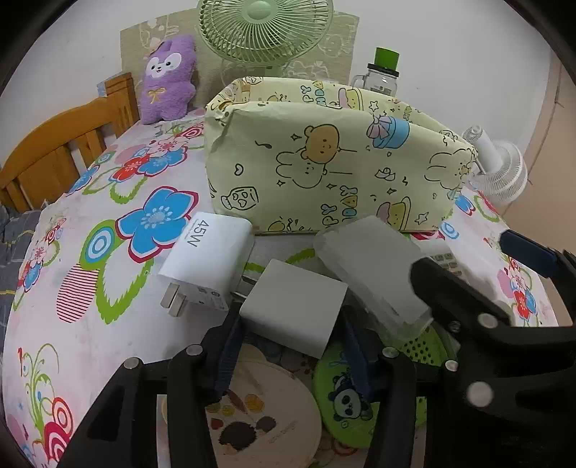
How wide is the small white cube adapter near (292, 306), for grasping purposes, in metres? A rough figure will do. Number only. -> 0.04
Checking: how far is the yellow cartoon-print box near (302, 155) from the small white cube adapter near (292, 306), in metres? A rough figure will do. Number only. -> 0.08
